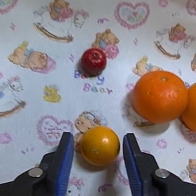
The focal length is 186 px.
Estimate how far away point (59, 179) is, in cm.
7.6
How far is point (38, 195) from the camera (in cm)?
6.6
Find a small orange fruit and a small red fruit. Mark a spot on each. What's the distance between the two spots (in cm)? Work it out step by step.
Small orange fruit: at (100, 146), depth ≈ 11.7 cm
Small red fruit: at (93, 61), depth ≈ 17.3 cm
Difference across the image ≈ 6.4 cm
Depth difference = 17.3 − 11.7 = 5.6 cm
Distance = √(difference across the image² + depth difference²) = √(6.4² + 5.6²) = 8.5 cm
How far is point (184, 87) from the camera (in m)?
0.151
